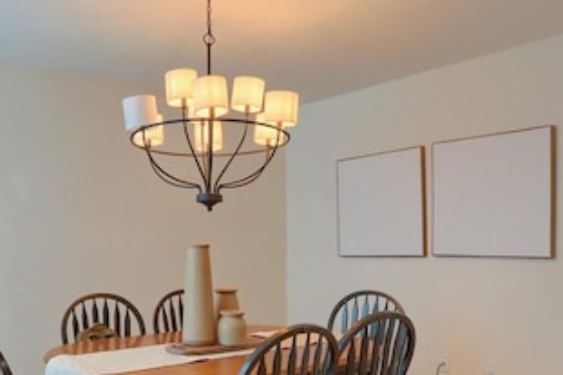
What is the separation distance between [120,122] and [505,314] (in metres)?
2.79

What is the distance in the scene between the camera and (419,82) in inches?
165

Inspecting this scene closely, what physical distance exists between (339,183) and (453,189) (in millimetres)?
920

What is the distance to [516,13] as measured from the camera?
324cm

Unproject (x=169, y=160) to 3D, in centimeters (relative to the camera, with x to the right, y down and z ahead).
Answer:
(-87, -21, 434)

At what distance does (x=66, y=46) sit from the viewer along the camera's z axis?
10.6ft

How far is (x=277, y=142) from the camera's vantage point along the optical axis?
9.33ft

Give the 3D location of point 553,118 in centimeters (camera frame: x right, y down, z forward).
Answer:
(146, -36, 362)

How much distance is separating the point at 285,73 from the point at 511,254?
5.92ft

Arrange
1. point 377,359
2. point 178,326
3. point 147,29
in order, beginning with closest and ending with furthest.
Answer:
point 377,359, point 147,29, point 178,326

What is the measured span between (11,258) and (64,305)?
0.48m

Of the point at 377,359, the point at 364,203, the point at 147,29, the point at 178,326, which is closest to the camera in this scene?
the point at 377,359

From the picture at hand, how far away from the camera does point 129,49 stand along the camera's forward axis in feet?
11.0

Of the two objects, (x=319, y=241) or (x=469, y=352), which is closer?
(x=469, y=352)

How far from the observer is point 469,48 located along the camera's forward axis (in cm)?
372

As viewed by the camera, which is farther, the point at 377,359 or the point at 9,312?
the point at 9,312

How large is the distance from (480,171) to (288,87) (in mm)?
1435

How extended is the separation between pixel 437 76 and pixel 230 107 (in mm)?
1970

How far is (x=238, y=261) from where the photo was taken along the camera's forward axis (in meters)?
4.66

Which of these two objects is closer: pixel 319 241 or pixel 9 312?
pixel 9 312

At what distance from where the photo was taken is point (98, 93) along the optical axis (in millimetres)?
3912

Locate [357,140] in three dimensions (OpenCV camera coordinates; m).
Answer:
(0.53, -0.33, 4.54)

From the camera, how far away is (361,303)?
13.9 feet
